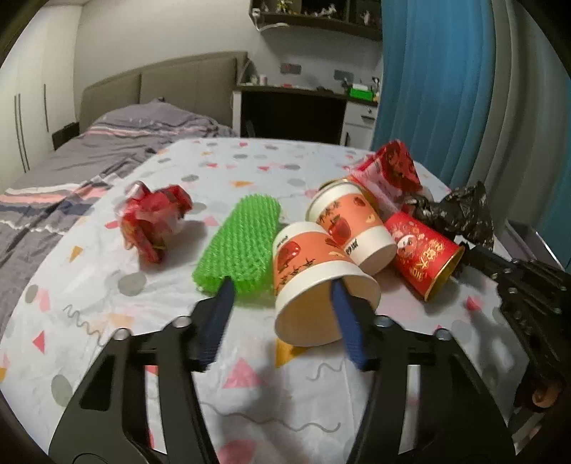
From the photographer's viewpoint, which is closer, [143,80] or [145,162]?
[145,162]

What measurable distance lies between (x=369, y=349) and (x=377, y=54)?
2201 mm

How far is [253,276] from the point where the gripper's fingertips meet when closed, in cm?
4.0

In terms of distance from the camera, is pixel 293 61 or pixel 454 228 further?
pixel 293 61

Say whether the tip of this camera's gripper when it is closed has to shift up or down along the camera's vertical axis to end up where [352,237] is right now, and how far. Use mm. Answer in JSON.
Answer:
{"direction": "up", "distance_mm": 27}

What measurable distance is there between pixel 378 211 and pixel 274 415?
0.24m

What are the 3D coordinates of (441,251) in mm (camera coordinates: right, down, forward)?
(141, 21, 156)

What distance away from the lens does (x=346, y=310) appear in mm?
88

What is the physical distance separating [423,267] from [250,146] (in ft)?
1.60

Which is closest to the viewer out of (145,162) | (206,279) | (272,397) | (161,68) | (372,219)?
(272,397)

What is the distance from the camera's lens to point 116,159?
76.1 centimetres

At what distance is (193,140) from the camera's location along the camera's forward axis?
1.906 ft

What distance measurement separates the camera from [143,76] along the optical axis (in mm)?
1267

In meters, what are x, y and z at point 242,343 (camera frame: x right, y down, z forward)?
(-0.030, 0.086, 0.145)

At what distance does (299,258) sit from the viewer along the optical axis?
0.452ft

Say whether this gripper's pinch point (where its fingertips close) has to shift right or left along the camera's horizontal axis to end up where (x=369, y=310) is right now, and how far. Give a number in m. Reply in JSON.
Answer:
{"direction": "right", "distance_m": 0.037}

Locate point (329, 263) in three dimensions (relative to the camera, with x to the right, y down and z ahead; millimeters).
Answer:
(27, 21, 126)

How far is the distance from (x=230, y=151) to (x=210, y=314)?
1.555 ft

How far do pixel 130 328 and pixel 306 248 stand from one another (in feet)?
0.52

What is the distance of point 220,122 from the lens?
1.45 metres

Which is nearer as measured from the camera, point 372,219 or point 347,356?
point 347,356

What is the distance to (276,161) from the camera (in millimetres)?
448

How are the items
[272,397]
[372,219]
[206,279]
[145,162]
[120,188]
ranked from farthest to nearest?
[145,162], [120,188], [372,219], [206,279], [272,397]

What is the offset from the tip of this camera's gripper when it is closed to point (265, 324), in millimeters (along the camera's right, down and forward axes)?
(-14, 42, 29)

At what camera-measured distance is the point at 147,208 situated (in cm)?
17.7

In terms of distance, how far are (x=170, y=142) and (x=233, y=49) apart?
112.6 cm

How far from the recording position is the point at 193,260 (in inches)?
8.14
